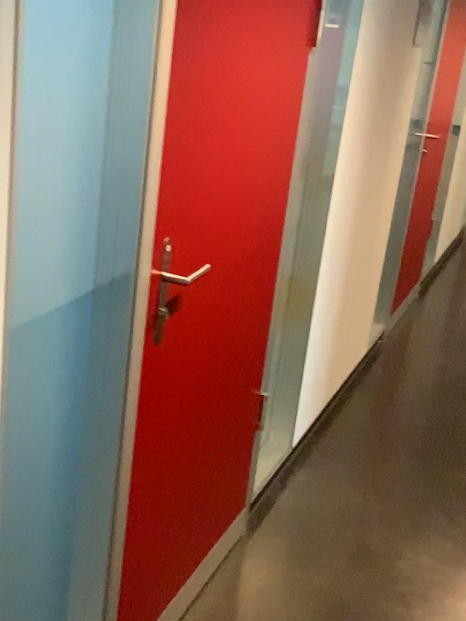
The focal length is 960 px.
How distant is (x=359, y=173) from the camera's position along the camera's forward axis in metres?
3.65

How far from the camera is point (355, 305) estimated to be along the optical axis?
420cm

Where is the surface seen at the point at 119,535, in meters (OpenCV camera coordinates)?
(-0.24, 0.48, 2.05)

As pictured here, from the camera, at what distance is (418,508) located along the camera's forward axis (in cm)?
339

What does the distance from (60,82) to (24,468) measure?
28.6 inches

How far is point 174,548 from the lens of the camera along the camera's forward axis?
2462 mm

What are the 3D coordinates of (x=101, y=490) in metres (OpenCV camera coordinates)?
(-0.27, 0.37, 1.96)

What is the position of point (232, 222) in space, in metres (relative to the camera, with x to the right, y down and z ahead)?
(0.00, -0.21, 2.34)

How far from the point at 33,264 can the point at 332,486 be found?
2079 mm

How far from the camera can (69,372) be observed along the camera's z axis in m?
1.83

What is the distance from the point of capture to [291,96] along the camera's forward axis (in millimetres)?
2469

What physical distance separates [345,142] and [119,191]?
1.68 meters

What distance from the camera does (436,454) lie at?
3.85 metres

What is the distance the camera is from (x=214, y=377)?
2525mm

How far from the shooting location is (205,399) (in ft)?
8.13
